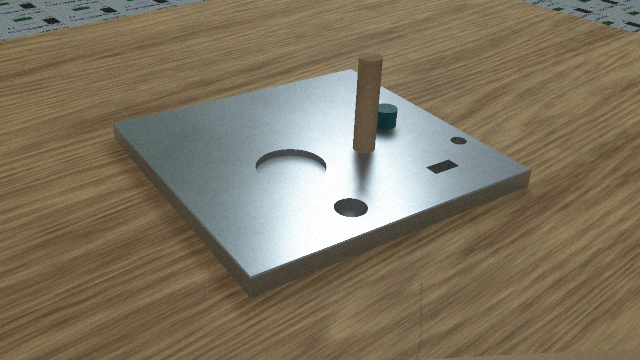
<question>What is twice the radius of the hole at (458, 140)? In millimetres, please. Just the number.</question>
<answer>7</answer>
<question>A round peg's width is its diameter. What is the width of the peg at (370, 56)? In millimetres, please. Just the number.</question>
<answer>10</answer>
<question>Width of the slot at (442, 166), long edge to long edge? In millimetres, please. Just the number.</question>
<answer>6</answer>
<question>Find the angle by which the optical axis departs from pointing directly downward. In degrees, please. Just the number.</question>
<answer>59</answer>
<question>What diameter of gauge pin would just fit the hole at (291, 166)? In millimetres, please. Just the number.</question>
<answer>30</answer>
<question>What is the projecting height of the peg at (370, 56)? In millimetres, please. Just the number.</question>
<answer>42</answer>
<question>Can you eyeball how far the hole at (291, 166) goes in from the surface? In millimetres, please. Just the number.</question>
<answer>3</answer>
